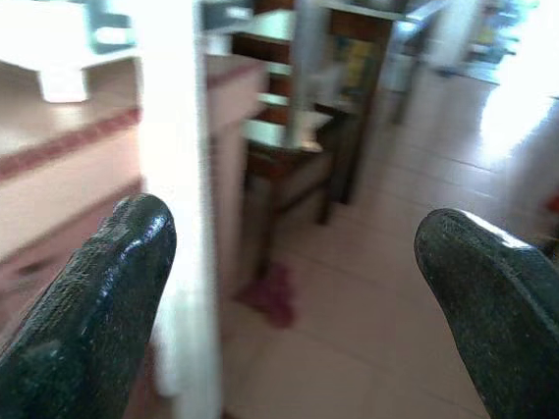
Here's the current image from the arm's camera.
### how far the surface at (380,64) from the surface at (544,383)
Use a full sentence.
In the real scene, the surface at (380,64) and the surface at (544,383) are separated by 53.3 inches, point to point.

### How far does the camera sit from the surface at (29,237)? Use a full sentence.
Judging by eye, the surface at (29,237) is 14.2 inches from the camera.

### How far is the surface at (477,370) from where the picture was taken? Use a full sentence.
The camera's distance to the surface at (477,370) comes out to 3.1 inches.

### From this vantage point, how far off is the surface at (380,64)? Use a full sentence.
The surface at (380,64) sits 50.7 inches from the camera.

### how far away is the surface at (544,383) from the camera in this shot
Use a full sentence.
The surface at (544,383) appears at a camera distance of 2.5 inches.

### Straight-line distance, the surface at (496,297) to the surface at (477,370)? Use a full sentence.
The distance separating the surface at (496,297) and the surface at (477,370) is roughly 0.7 inches.

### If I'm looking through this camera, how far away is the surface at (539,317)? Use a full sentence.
The depth at the surface at (539,317) is 2.5 inches.

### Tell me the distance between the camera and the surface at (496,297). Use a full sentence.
From where the picture was taken, the surface at (496,297) is about 2.9 inches away.

